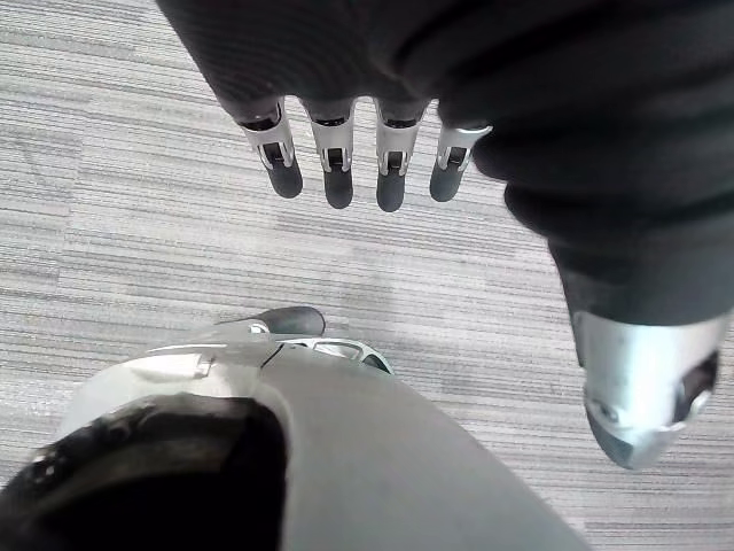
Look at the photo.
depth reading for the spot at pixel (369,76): 7.6 cm
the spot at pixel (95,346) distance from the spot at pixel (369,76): 63.8 cm
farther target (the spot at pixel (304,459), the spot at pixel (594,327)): the spot at pixel (304,459)
